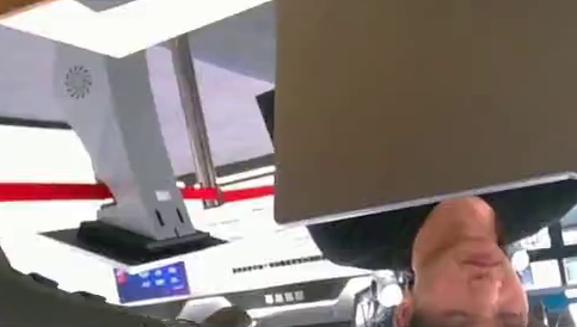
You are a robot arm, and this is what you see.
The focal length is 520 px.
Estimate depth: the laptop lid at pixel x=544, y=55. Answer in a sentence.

In this image, the depth of the laptop lid at pixel x=544, y=55 is roughly 191 millimetres.

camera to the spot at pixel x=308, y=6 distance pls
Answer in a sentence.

Looking through the camera, the spot at pixel x=308, y=6 is about 250 millimetres away.

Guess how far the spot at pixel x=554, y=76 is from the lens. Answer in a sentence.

The camera is separated from the spot at pixel x=554, y=76 by 186 millimetres.

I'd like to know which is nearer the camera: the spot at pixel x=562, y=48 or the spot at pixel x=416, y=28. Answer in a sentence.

Weighing the spot at pixel x=562, y=48 against the spot at pixel x=416, y=28 for camera distance, the nearer is the spot at pixel x=562, y=48.

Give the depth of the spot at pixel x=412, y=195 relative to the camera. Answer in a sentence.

The camera depth at the spot at pixel x=412, y=195 is 194 millimetres.

